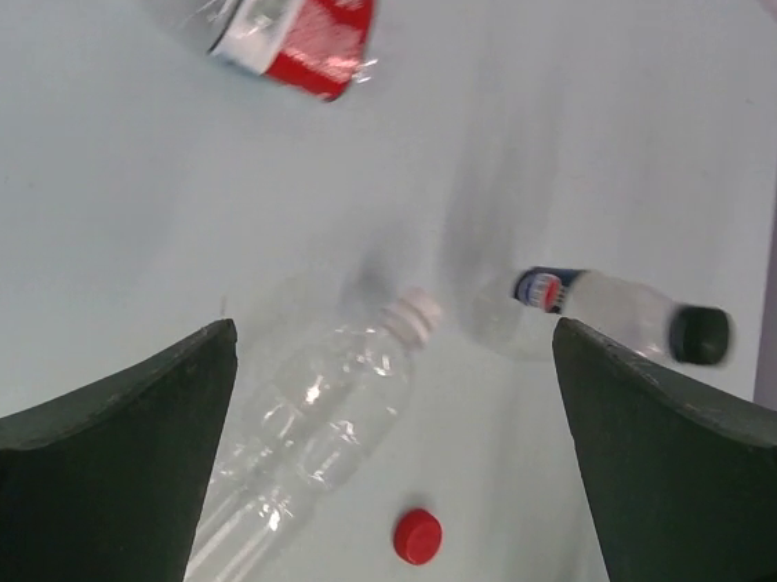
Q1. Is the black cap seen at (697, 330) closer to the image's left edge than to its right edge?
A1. no

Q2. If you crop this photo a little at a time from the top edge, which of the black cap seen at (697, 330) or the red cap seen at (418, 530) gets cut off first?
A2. the black cap

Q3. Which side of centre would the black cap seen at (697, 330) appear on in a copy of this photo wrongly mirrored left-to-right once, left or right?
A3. left

